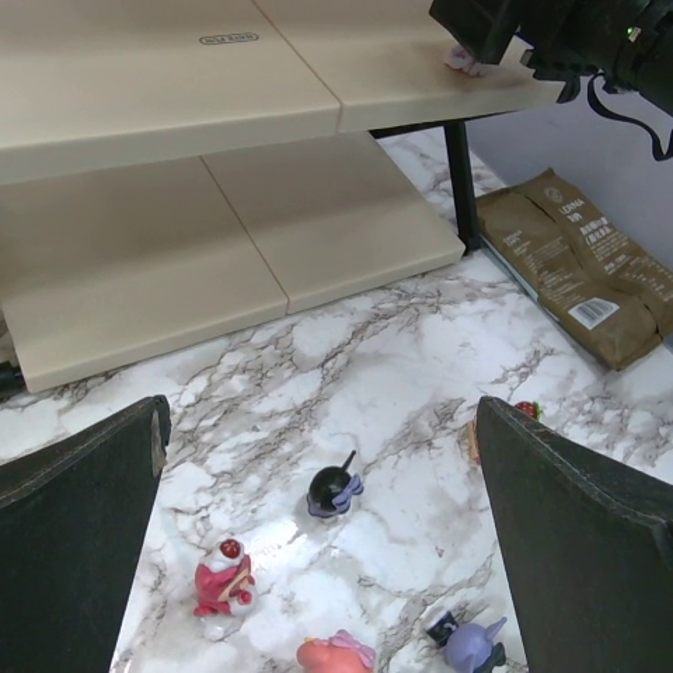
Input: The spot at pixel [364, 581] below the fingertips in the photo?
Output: Yes.
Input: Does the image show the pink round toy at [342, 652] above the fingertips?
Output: No.
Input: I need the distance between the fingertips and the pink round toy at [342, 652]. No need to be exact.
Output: 26 cm.
